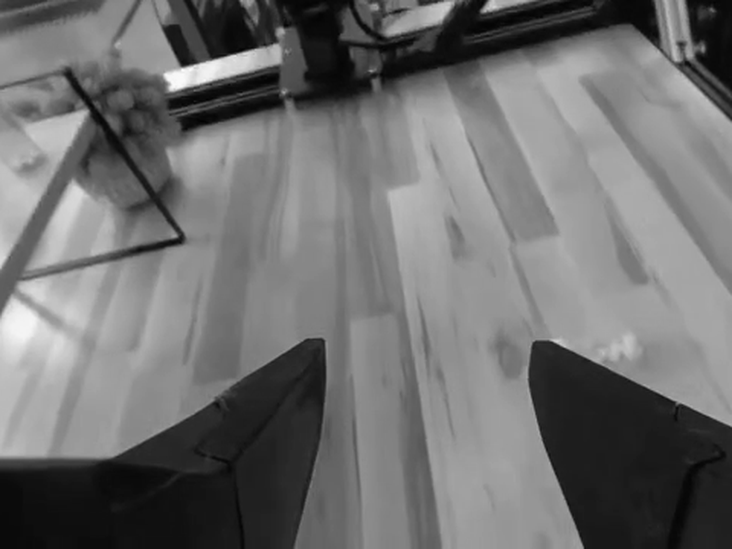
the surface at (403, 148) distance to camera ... 51.1 centimetres
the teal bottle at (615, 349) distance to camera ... 29.8 centimetres
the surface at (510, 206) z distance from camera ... 42.0 centimetres
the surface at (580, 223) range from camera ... 39.0 centimetres
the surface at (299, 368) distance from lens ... 8.8 centimetres
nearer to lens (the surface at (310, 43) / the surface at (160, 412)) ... the surface at (160, 412)
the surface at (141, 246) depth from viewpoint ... 50.5 centimetres
